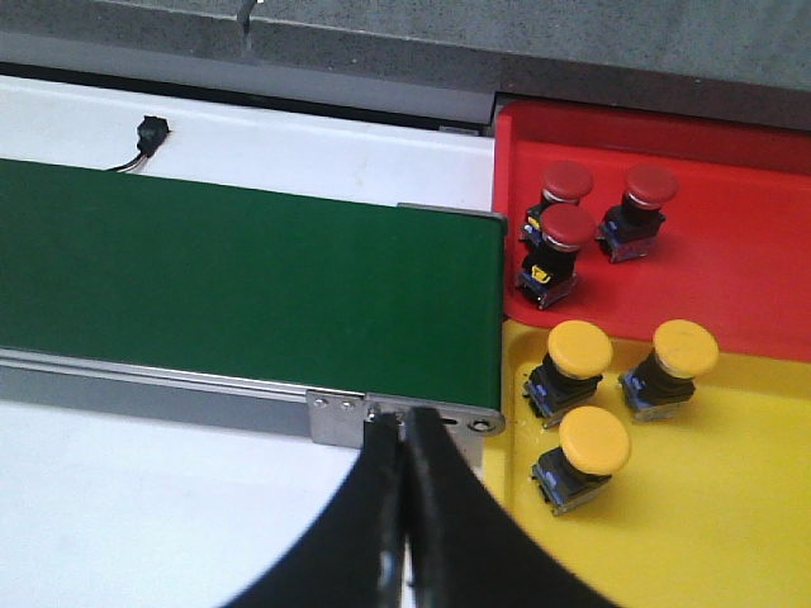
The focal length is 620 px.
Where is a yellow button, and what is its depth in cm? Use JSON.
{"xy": [596, 442], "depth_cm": 33.2}
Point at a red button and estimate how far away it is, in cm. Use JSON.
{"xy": [567, 180], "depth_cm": 45.4}
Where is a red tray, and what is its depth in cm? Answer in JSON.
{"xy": [727, 266], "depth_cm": 51.1}
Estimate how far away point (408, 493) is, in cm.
9.0
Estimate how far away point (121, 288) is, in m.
0.386
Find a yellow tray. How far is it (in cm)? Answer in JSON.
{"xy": [702, 522], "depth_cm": 38.4}
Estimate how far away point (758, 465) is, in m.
0.408
